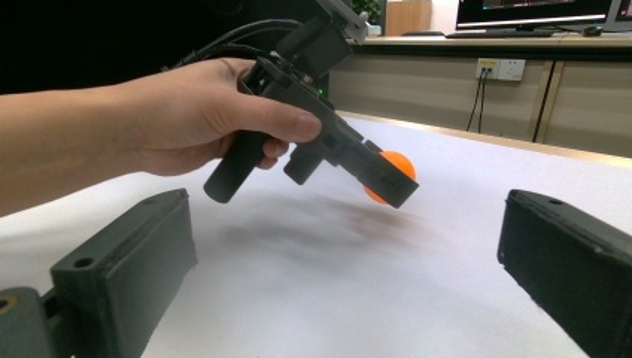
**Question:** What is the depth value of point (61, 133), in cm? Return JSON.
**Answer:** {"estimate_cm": 17.6}

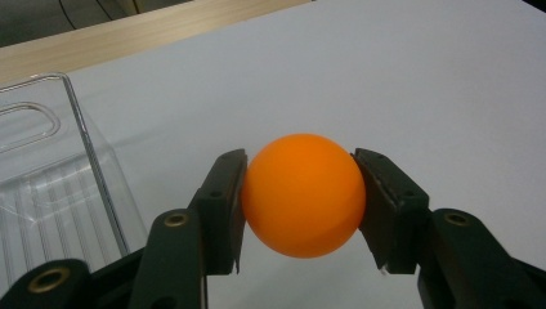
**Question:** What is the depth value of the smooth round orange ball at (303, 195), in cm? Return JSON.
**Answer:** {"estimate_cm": 6.9}

